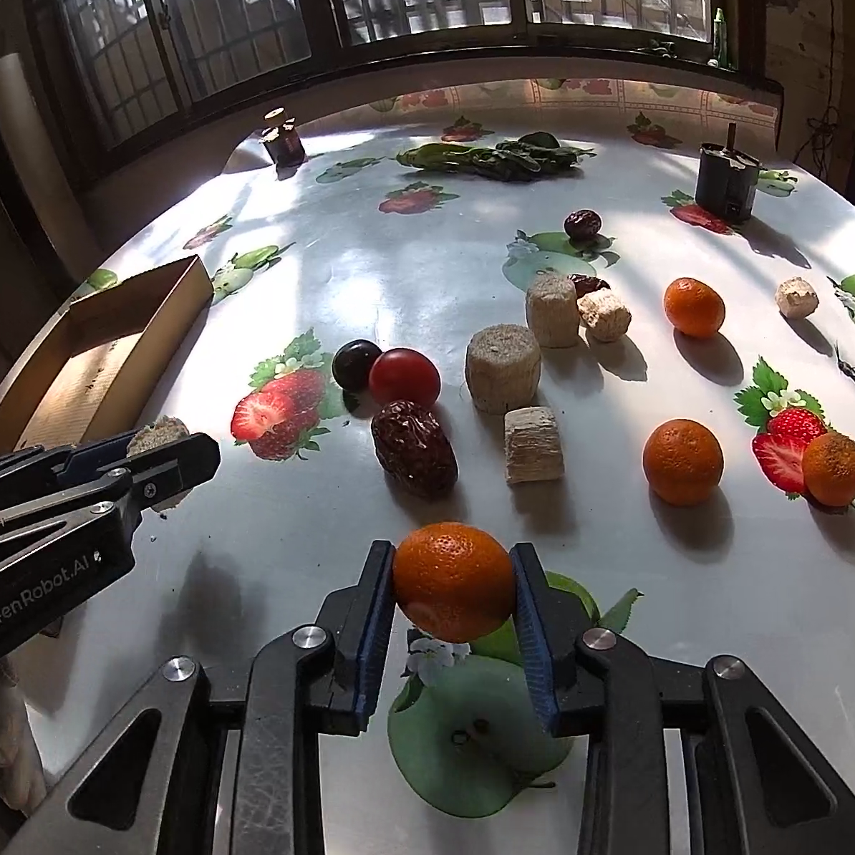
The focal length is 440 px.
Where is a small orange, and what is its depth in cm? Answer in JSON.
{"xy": [452, 576], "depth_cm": 10.0}
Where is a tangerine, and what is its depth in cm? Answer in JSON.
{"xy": [695, 308], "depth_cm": 19.2}
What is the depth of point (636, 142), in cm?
44.0
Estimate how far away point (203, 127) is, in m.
1.081
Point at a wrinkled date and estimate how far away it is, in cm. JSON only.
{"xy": [412, 447], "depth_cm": 16.5}
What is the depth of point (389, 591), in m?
0.104
